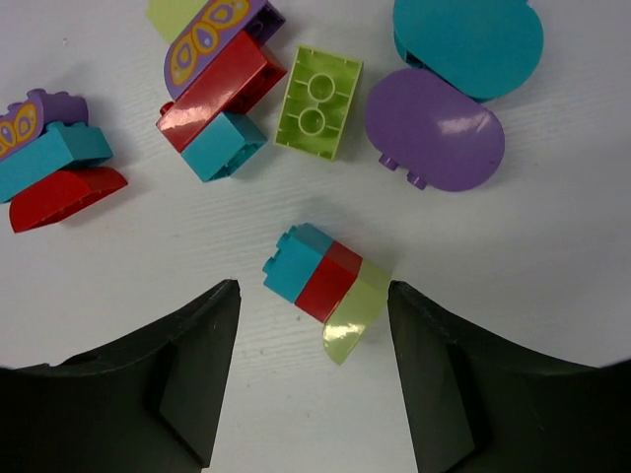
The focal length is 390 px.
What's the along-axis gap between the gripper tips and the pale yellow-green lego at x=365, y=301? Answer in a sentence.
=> Moving straight along its axis, the tool tip reaches the level of the pale yellow-green lego at x=365, y=301 after 0.018 m.
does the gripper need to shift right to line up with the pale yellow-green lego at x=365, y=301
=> yes
